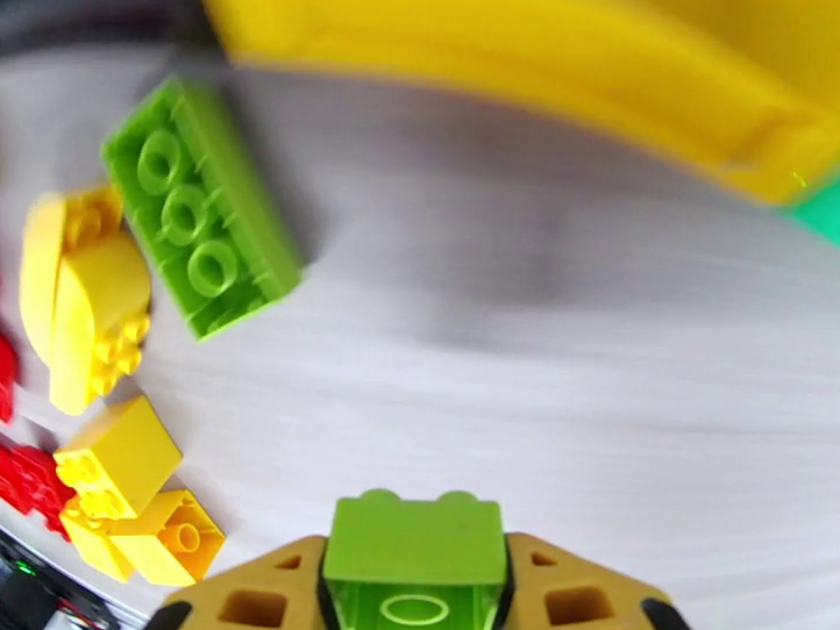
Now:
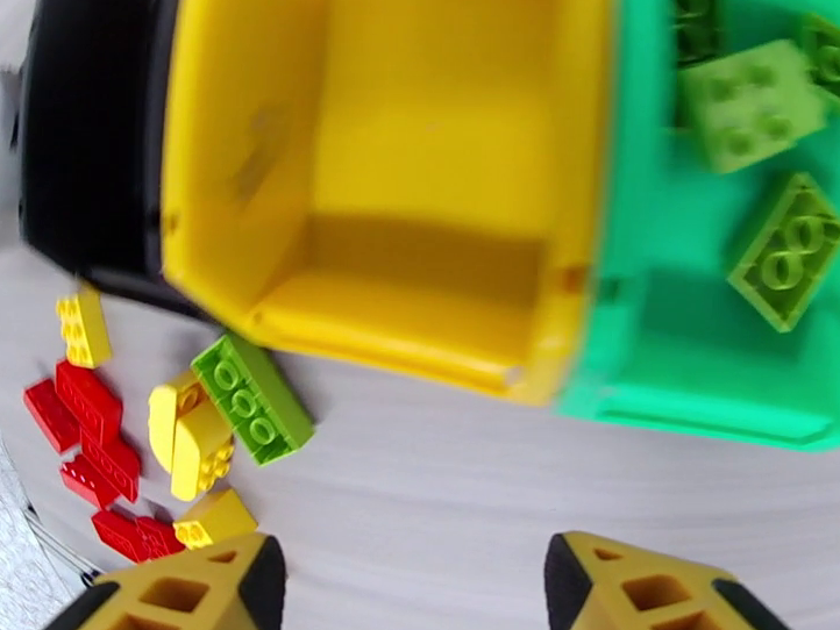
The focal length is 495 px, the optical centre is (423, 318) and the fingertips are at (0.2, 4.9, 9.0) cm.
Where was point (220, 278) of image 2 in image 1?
out of view
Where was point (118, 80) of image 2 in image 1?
out of view
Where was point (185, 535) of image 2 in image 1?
[72, 472]
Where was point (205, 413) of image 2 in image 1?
[111, 255]
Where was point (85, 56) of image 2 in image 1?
out of view
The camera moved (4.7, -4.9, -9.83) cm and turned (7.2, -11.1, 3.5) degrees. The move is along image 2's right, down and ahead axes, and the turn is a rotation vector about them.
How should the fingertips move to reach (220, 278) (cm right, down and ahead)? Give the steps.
In image 1: out of view, so can't triangulate
Depth ≈ 15.1 cm
Right of the camera ≈ -6.6 cm
Down from the camera ≈ -1.3 cm
From the fingertips = (right, down, depth) - fingertips = (-6.6, -1.3, 15.1) - (0.2, 4.9, 9.0) = (-6.8, -6.2, 6.1) cm
Would closing now pinch that exact spot? no
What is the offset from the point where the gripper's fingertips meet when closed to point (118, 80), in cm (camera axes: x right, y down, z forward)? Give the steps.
In image 1: out of view, so can't triangulate
Depth ≈ 19.0 cm
Right of the camera ≈ -15.7 cm
Down from the camera ≈ -12.2 cm
From the fingertips = (right, down, depth) - fingertips = (-15.7, -12.2, 19.0) - (0.2, 4.9, 9.0) = (-15.9, -17.1, 10.0) cm
Would closing now pinch that exact spot? no
